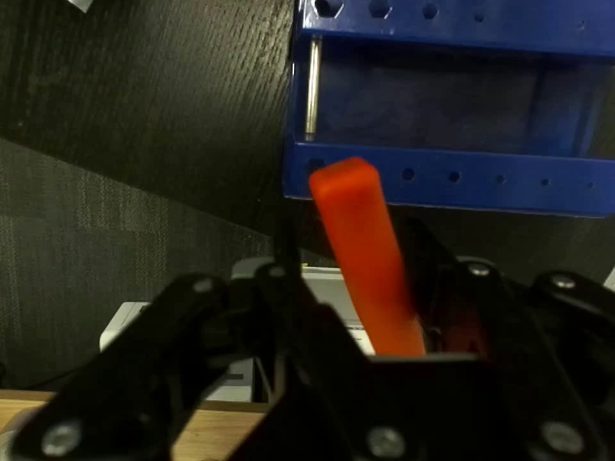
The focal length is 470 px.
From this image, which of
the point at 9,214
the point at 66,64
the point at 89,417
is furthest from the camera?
the point at 9,214

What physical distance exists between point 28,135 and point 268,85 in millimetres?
152

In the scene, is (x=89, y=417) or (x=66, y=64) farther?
(x=66, y=64)

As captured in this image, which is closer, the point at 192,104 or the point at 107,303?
the point at 192,104

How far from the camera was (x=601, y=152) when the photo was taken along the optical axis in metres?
0.296

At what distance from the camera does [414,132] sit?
0.934 ft

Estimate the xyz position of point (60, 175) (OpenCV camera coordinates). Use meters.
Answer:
(-0.610, -0.137, 1.116)

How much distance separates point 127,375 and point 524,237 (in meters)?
0.281

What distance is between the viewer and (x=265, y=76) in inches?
10.84

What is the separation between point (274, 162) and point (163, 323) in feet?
0.640

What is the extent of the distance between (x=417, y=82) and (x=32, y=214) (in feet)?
3.776

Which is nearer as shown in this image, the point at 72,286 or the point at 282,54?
the point at 282,54

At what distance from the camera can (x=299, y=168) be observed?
0.801ft

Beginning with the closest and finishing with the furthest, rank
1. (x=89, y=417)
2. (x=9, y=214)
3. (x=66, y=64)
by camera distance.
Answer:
1. (x=89, y=417)
2. (x=66, y=64)
3. (x=9, y=214)

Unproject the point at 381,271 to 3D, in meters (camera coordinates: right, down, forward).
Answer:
(0.024, 0.013, 0.154)

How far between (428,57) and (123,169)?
19.5 centimetres

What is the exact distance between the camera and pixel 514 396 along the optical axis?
0.082 metres

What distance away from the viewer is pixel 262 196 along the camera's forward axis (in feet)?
0.968

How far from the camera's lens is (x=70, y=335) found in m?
1.243

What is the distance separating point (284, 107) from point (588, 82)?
0.582 ft

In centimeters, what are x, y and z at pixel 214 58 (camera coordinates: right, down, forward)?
(-5.5, -10.1, 27.1)

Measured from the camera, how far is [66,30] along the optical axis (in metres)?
0.262

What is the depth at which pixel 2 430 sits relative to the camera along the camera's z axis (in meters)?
0.605
